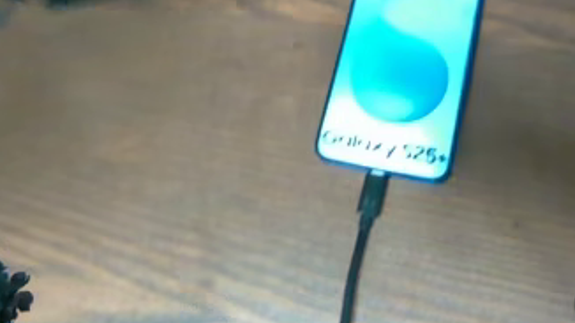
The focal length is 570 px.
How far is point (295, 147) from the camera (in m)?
0.334
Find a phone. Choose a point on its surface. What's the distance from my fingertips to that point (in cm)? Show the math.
Where the fingertips would meet: pixel (285, 310), depth: about 9.5 cm
Phone: pixel (408, 48), depth: about 33.4 cm
Forward = object depth - fingertip depth = 33.4 - 9.5 = 23.9 cm
Right of the fingertips: about 7.1 cm
Down from the fingertips: about -6.5 cm
Total distance = sqrt(forward^2 + right^2 + down^2) = sqrt(23.9^2 + 7.1^2 + (-6.5)^2) = 25.8 cm
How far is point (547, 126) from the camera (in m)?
0.306
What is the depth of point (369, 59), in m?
0.336
